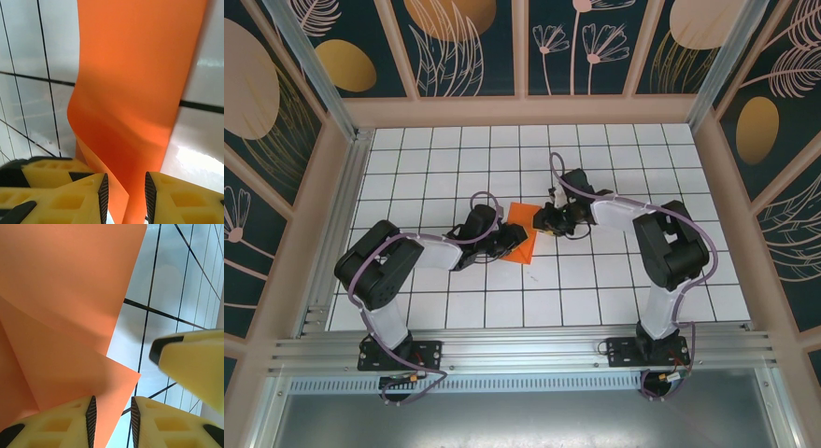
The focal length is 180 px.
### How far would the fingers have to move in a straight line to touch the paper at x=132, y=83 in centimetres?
6.2 centimeters

